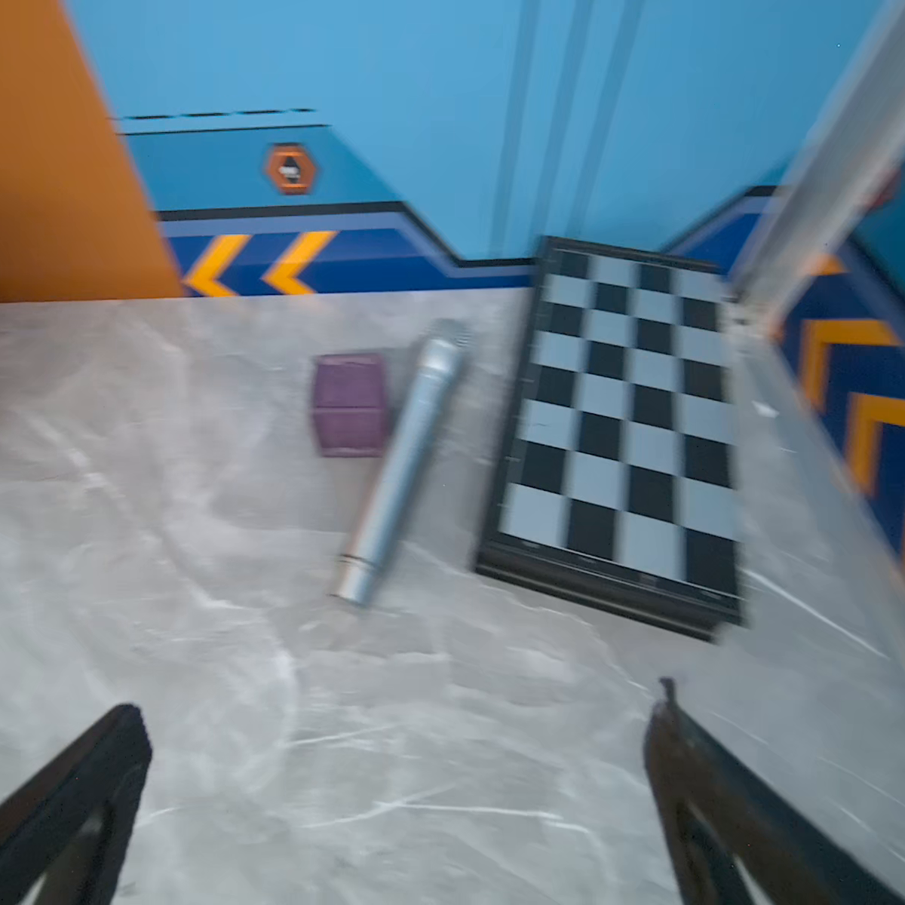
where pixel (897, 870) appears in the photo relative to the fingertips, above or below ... below
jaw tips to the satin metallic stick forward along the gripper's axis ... 10.2 in
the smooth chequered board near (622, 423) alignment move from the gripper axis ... right by 6.5 in, down by 2.6 in
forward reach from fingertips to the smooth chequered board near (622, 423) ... 10.8 in
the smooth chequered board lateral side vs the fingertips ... right
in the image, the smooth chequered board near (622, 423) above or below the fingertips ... above
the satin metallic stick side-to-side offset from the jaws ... right by 0.2 in
